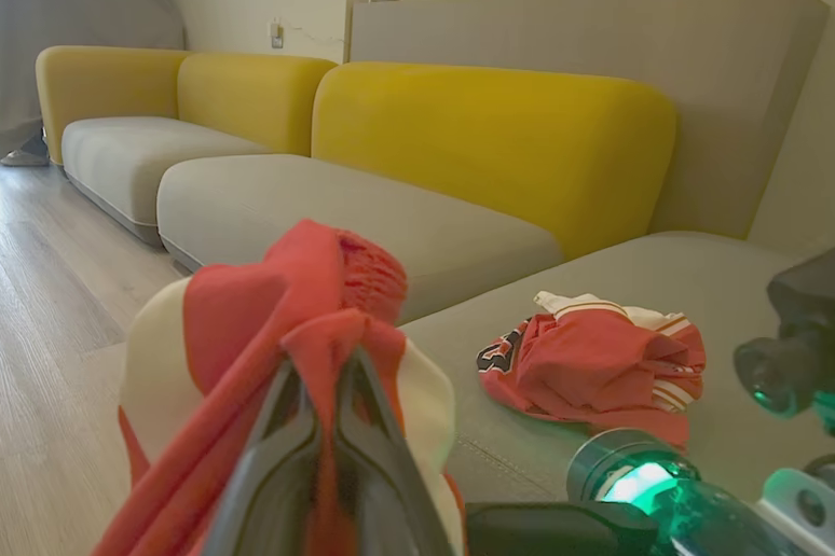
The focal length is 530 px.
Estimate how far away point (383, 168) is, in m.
1.674
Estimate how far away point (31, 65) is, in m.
2.788
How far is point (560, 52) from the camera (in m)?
1.480
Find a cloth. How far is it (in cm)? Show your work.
Location: (596, 365)
Edges: (580, 423), (605, 300)
Span in pixels = √((605 − 580)² + (423 − 300)²) = 126 px
Actual span ≈ 11.6 cm
Distance = focal length × actual span / span in pixels = 530 × 11.6 / 126 = 48.8 cm
